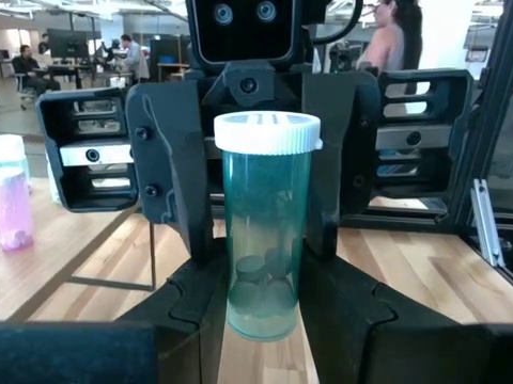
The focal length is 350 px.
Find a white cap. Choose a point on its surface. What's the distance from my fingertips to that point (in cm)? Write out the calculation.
Where the fingertips would meet: at (267, 255), depth ≈ 11.0 cm
White cap: at (252, 132), depth ≈ 8.1 cm
Ahead = object depth - fingertip depth = 8.1 - 11.0 = -2.9 cm
Right of the fingertips ≈ -0.6 cm
Down from the fingertips ≈ -3.4 cm
Total distance = sqrt(ahead^2 + right^2 + down^2) = sqrt((-2.9)^2 + (-0.6)^2 + (-3.4)^2) = 4.5 cm
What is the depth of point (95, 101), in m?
0.15
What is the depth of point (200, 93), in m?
0.14
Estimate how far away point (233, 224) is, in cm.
9.3
